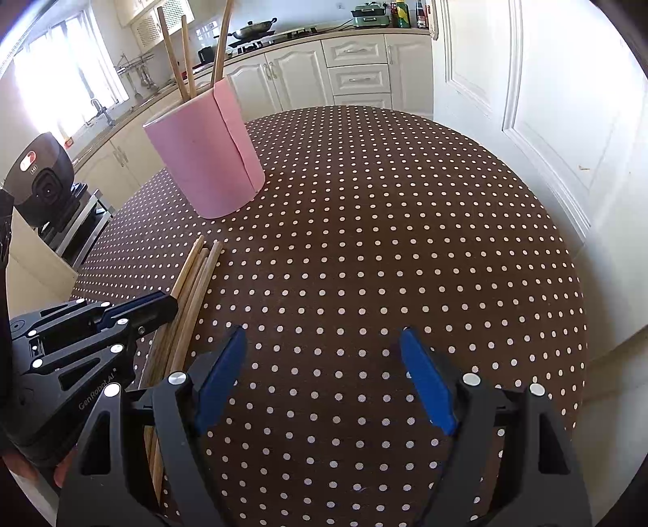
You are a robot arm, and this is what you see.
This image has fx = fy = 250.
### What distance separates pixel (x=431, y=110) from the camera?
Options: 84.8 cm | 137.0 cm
137.0 cm

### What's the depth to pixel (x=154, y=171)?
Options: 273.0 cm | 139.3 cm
139.3 cm

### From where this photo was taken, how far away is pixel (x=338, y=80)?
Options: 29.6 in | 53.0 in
53.0 in

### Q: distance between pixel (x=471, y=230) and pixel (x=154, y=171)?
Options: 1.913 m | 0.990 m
1.913 m

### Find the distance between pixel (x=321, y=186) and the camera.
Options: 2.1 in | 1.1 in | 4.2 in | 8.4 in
8.4 in

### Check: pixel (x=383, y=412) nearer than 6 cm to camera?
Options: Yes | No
No

